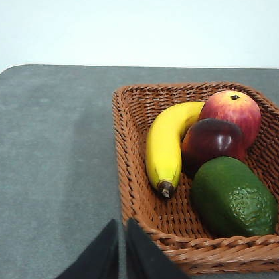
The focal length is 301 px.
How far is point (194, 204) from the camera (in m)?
0.287
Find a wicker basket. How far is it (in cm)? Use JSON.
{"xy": [131, 155], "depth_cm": 28.0}
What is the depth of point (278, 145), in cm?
33.3
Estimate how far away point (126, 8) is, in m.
0.648
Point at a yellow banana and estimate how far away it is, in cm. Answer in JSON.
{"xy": [165, 145], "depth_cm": 32.0}
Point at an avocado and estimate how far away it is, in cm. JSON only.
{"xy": [234, 198], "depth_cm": 23.8}
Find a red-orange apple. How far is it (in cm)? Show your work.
Pixel: (232, 110)
Endpoints: (211, 96), (256, 136)
Size in the image = sqrt((256 - 211)^2 + (136 - 96)^2) = 60 px
Real size ≈ 6.9 cm
Depth = focal length * real size / size in the image = 301 * 6.9 / 60 = 34.6 cm
